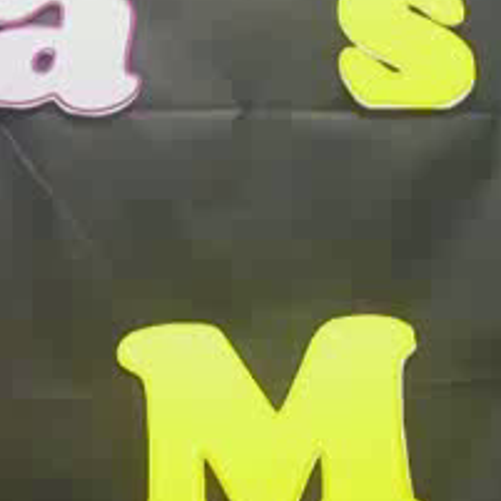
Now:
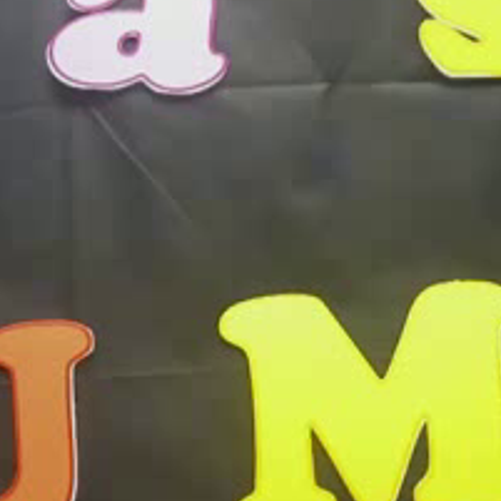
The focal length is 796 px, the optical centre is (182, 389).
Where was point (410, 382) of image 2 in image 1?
[306, 415]
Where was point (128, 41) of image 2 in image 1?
[43, 58]
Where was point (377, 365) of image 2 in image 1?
[274, 397]
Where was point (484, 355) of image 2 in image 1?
[383, 390]
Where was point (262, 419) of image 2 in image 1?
[156, 448]
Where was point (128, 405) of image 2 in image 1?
[23, 427]
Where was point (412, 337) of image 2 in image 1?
[310, 370]
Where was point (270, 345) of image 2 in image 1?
[167, 373]
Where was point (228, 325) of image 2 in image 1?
[126, 352]
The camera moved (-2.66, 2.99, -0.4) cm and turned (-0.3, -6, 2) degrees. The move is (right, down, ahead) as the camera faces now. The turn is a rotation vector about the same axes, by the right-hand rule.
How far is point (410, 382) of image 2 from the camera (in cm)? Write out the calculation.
In image 1: (306, 415)
Lens distortion: too large to triangulate
Depth: about 85.6 cm
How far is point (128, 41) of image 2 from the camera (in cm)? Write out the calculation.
In image 1: (43, 58)
Lens distortion: too large to triangulate
Depth: about 92.7 cm
